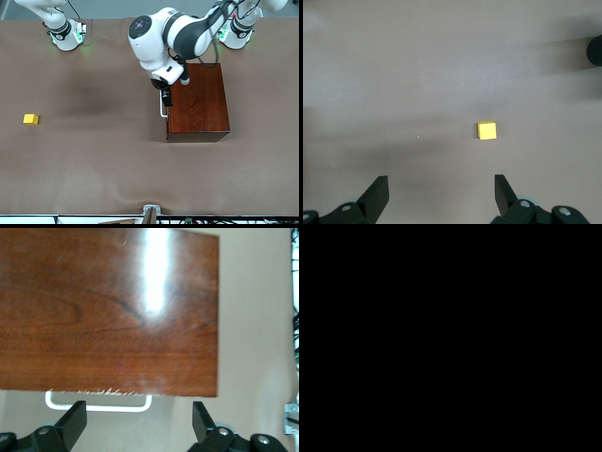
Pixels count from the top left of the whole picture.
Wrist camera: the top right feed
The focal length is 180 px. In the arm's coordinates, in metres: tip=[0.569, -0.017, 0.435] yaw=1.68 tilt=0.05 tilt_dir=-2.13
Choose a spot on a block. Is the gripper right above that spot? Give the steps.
Block: pixel (486, 130)
Spot straight below the gripper: (454, 119)
Error right in the picture ≈ 0.100 m
Error up in the picture ≈ -0.029 m
Picture right, in the arm's axes = (cos(yaw), sin(yaw)) = (cos(1.68), sin(1.68)) = (-0.109, 0.994)
Picture up, in the arm's axes = (-sin(yaw), cos(yaw)) = (-0.994, -0.109)
Move = error right × picture right + error up × picture up = 0.100 × (-0.109, 0.994) + (-0.029) × (-0.994, -0.109) = (0.018, 0.103) m
Goal = tip + move = (0.569, -0.017) + (0.018, 0.103) = (0.587, 0.086) m
Length of the move = √(0.018² + 0.103²) = 0.105 m
Lined up (within 0.02 m)? 0.105 ≥ 0.02, so no
